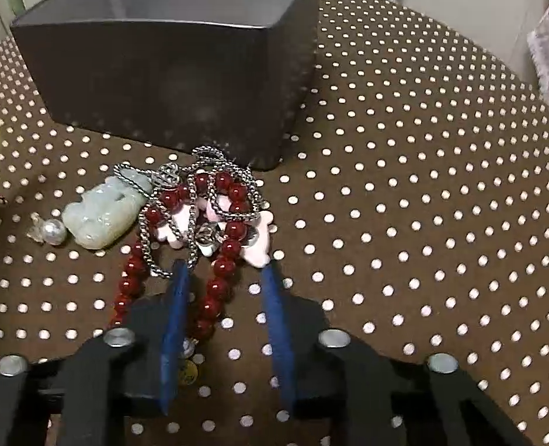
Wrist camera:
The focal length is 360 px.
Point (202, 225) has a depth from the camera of 5.3 inches.
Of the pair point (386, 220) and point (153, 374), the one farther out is point (386, 220).
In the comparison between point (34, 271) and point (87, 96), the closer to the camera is point (34, 271).
